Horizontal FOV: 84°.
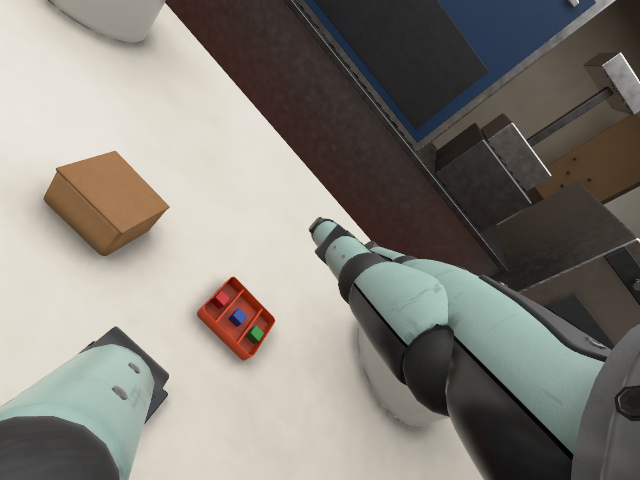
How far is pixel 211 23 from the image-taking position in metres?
2.606

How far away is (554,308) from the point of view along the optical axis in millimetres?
2398

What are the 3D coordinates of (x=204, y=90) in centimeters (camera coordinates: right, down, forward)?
(-37.3, -48.3, 114.5)

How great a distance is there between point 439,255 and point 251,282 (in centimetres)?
233.7

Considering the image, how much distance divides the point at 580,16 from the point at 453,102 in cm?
76.3

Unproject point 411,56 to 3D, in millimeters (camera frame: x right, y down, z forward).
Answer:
(595, -1193, 2302)

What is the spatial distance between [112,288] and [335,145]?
91.78 inches

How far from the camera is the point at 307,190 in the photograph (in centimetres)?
128.5

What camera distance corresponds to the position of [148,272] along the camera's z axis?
26.21 inches

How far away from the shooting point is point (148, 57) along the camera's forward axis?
3.357 ft

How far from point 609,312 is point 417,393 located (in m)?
2.972

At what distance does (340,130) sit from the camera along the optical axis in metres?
2.673

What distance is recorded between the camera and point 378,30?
229.3cm

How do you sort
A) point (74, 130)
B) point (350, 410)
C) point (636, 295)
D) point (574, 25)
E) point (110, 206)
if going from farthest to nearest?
point (636, 295) > point (574, 25) > point (350, 410) > point (74, 130) > point (110, 206)

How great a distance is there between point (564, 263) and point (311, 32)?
7.524ft

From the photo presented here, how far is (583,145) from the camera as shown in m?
3.828

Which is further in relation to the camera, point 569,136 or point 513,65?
point 569,136

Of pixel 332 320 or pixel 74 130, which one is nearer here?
pixel 74 130

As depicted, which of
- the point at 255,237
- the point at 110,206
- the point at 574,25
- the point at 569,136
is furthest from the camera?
the point at 569,136

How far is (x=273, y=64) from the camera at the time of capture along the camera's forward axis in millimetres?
2604

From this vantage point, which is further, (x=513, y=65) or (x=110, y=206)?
(x=513, y=65)

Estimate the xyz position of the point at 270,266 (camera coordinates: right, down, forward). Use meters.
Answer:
(-0.129, 0.069, 0.921)

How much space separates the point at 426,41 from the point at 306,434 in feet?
7.715
